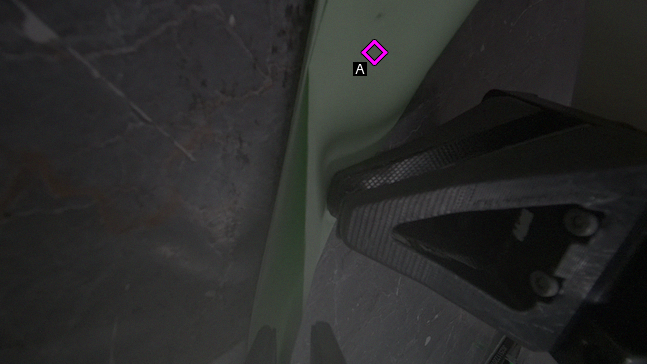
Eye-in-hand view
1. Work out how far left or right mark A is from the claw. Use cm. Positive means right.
2.7
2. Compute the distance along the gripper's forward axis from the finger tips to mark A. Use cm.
4.3
